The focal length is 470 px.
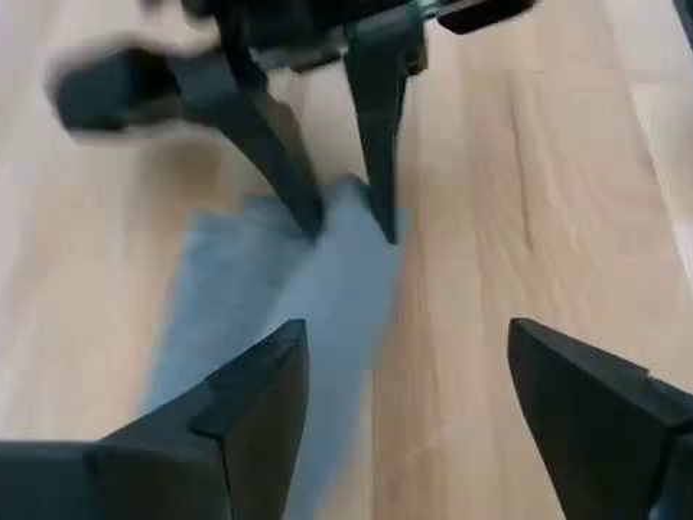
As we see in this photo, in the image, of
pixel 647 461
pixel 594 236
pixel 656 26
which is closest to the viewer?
pixel 647 461

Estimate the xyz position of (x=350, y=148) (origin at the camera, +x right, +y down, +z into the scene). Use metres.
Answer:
(0.002, -0.055, 0.231)

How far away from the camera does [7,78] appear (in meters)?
0.24

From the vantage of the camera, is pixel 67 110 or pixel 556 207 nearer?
pixel 67 110

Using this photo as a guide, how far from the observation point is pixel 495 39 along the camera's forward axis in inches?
10.68

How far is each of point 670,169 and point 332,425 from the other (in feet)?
0.71

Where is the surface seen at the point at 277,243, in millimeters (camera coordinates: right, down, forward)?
(-30, -7, 207)

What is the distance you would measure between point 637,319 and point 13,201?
0.28m

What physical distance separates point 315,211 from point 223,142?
0.06m

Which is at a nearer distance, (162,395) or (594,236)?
(162,395)

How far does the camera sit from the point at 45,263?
19.7 cm

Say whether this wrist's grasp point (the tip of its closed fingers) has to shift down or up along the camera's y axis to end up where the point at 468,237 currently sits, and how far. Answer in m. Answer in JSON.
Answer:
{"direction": "up", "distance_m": 0.031}

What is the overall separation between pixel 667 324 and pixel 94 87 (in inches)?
10.23

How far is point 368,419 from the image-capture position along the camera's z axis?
0.18 metres

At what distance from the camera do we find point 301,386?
9.6 cm

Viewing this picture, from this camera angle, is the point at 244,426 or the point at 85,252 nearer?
the point at 244,426

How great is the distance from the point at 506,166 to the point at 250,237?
0.13 metres

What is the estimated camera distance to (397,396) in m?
0.18

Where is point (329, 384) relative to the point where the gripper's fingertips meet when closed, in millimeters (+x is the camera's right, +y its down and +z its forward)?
(-20, 28, 72)

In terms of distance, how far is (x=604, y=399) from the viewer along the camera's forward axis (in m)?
0.07

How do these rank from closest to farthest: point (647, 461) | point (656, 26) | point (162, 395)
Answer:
point (647, 461) < point (162, 395) < point (656, 26)

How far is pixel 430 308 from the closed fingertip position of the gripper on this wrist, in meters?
0.09

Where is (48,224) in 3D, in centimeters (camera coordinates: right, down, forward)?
(-12.8, -1.5, 20.5)

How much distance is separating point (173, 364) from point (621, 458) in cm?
15.9

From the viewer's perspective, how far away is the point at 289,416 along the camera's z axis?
8.9 centimetres

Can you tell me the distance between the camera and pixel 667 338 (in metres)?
0.20

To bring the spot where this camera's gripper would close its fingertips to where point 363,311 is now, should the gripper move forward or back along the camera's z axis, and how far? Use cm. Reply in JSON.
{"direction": "forward", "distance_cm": 8.6}
